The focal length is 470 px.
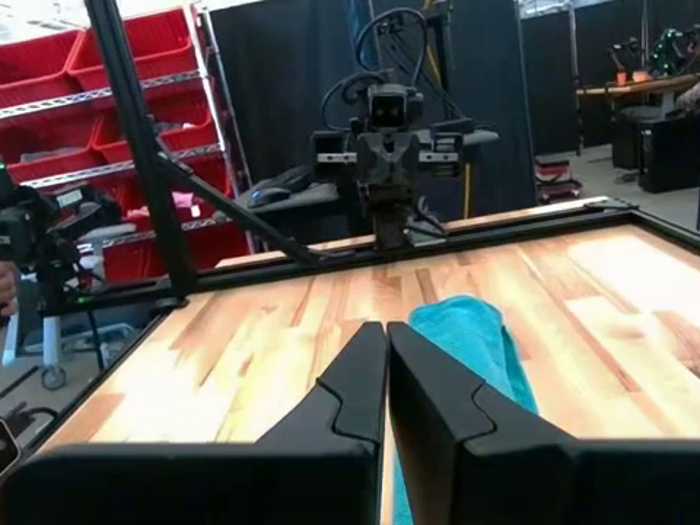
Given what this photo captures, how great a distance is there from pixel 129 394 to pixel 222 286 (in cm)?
31.2

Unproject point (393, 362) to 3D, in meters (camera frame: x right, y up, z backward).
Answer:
(0.008, -0.018, -0.087)

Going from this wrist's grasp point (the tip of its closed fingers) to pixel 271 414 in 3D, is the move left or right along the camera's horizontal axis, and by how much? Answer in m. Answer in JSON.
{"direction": "left", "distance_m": 0.080}

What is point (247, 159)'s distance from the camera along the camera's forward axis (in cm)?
243.8

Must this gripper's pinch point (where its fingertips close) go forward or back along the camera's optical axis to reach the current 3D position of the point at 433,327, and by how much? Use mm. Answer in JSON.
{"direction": "forward", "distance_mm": 356}

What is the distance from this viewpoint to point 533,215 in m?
0.803

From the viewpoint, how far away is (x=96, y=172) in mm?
2345

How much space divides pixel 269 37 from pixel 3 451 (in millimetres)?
2218

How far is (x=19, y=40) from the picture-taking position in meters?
2.423

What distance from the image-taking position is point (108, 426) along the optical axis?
1.471 ft

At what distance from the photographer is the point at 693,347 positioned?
1.336 ft

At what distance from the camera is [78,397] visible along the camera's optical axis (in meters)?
0.513

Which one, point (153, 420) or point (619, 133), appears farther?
point (619, 133)

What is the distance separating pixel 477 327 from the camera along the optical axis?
0.437 m

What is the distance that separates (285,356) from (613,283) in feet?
1.274

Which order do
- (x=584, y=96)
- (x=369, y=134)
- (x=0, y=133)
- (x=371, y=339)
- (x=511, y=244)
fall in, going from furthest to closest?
(x=584, y=96) > (x=0, y=133) > (x=511, y=244) > (x=369, y=134) > (x=371, y=339)

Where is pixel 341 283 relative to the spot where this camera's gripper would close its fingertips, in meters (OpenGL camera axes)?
(-0.021, -0.013, -0.607)

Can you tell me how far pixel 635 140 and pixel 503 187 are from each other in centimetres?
231.8

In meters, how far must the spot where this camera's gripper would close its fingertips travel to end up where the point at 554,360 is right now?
0.368

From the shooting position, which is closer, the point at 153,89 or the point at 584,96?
the point at 153,89

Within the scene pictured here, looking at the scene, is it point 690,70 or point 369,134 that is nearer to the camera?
point 369,134

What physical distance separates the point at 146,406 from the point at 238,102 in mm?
2144

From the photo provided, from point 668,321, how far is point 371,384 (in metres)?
0.487

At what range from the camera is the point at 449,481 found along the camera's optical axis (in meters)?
0.063

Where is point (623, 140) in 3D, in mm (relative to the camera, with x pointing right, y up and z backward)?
(2229, 993, -3852)

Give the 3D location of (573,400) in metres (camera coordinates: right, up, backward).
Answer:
(0.176, -0.109, -0.372)

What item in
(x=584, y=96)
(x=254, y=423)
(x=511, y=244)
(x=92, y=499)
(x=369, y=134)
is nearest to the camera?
(x=92, y=499)
